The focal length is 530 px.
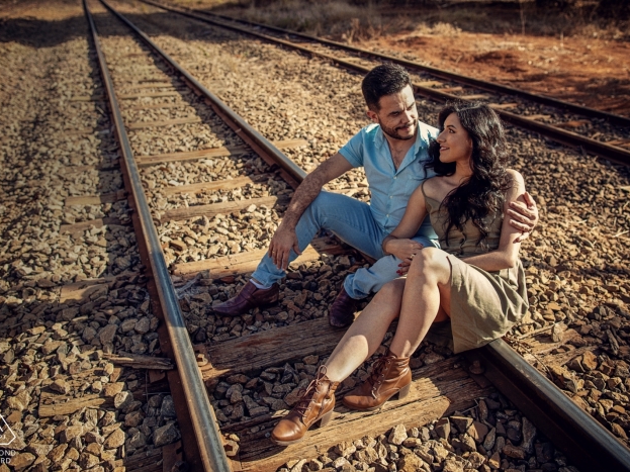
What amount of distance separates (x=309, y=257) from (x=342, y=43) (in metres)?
10.1

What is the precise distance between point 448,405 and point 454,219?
91cm

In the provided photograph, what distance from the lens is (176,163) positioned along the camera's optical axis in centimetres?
569

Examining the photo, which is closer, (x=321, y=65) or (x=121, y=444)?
(x=121, y=444)

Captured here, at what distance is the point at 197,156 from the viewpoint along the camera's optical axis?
584cm

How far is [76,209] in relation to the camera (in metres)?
4.72

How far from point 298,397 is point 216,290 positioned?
1134 millimetres

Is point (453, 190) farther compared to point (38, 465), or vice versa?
point (453, 190)

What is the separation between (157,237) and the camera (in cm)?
392

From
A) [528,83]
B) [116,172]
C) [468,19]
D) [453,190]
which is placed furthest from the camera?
[468,19]

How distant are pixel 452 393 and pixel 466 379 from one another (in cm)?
13

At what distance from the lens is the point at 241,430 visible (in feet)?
8.01

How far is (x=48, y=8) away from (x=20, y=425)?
3077 centimetres

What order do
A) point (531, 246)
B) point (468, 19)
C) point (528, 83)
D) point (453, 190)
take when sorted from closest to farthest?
point (453, 190)
point (531, 246)
point (528, 83)
point (468, 19)

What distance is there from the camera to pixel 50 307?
334 centimetres

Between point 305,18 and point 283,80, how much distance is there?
29.4 ft

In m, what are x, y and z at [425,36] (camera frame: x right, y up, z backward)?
(2.98, 5.38, -14.26)

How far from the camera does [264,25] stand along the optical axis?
1654 cm

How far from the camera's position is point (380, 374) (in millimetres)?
2502

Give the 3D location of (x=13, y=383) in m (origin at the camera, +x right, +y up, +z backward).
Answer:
(-1.54, -0.75, -2.73)

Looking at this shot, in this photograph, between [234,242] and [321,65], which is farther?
[321,65]

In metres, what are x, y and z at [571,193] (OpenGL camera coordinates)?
(2.33, 0.39, -4.78)

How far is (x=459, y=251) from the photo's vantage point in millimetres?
2792
